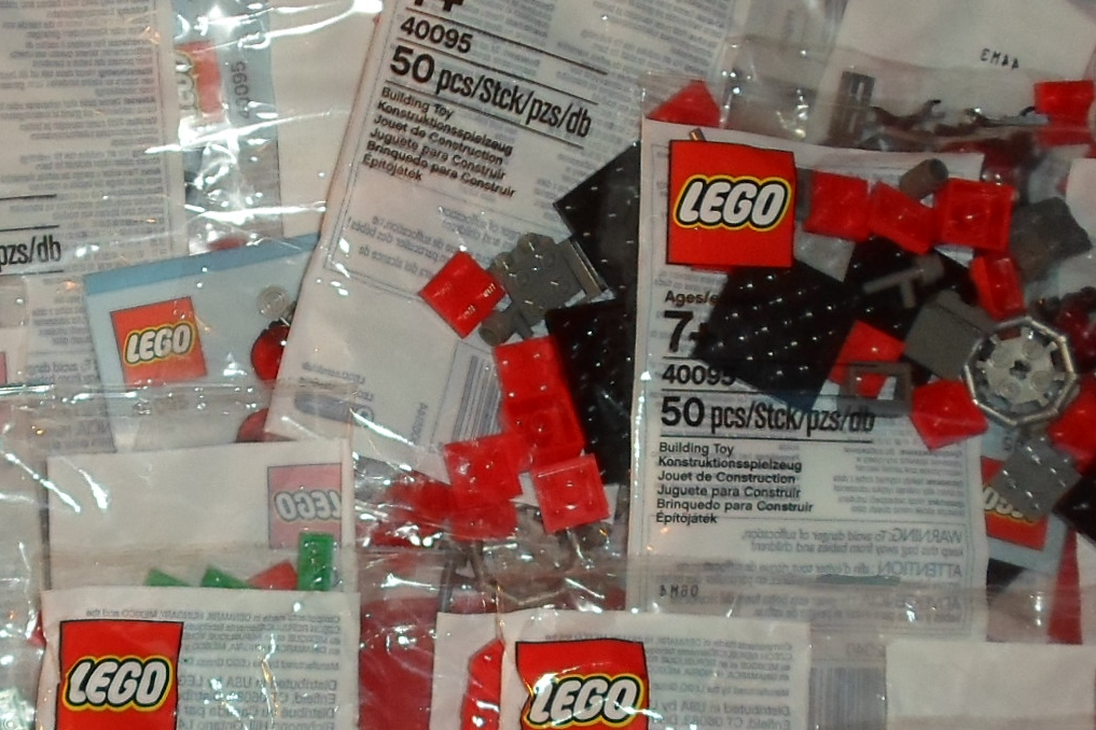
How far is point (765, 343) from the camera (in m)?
0.494
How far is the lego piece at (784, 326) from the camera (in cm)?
49.7
